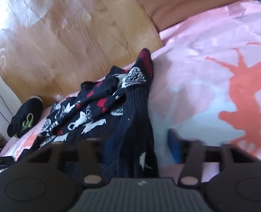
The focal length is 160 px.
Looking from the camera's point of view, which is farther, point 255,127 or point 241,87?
point 241,87

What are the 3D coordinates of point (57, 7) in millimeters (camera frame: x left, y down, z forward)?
(240, -313, 410)

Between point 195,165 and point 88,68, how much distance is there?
51.8cm

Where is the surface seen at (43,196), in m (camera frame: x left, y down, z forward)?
(0.031, 0.032, 0.044)

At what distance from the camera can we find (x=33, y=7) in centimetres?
40.8

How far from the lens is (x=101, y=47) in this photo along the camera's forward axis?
48.1 centimetres

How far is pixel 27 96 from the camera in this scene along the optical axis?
0.650 m

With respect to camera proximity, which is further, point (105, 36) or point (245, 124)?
point (105, 36)

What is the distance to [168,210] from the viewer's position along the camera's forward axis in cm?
4.1

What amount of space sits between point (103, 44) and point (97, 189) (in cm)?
48.3

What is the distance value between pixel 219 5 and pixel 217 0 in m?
0.016

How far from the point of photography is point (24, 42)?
49.2 cm

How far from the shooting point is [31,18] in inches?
17.15

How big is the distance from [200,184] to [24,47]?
68.5cm

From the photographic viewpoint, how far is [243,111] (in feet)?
0.444

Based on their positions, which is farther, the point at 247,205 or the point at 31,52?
the point at 31,52

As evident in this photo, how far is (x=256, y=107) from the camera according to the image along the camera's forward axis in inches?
5.00
